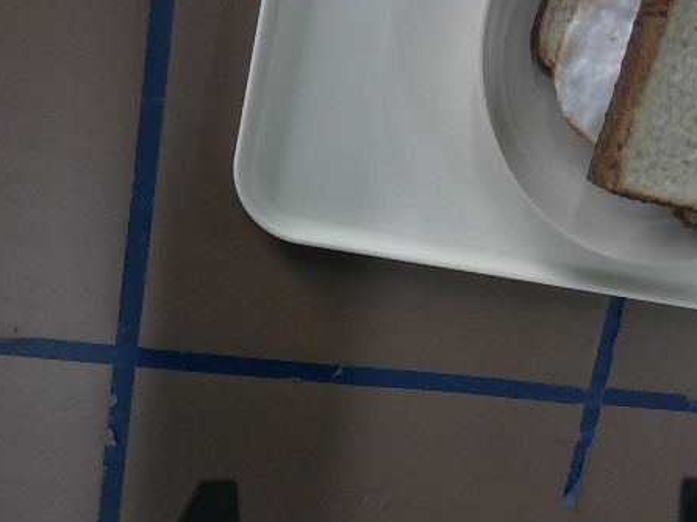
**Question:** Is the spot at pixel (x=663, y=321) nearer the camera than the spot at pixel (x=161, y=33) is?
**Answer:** nope

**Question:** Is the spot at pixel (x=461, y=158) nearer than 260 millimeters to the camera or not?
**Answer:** nope

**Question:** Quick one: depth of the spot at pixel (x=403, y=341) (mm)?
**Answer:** 362

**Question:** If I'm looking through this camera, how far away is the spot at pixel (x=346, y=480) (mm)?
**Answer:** 378

